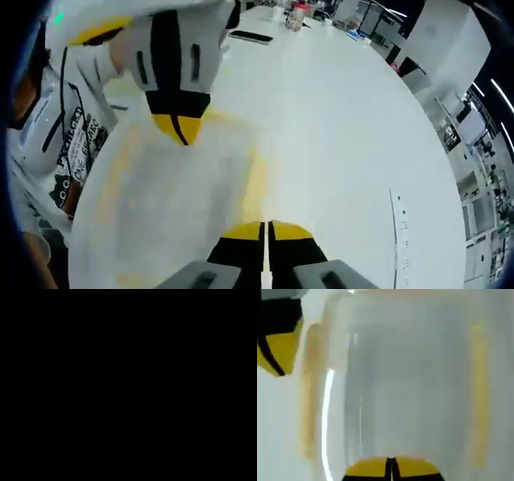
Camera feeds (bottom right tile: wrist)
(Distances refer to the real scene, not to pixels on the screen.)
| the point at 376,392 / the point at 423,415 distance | 6.0 centimeters |
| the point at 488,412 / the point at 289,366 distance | 21.9 centimeters |
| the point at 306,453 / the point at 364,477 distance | 16.8 centimeters |
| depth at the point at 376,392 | 21.4 centimeters |
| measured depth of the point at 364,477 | 8.2 centimeters |
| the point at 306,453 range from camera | 21.3 centimeters |
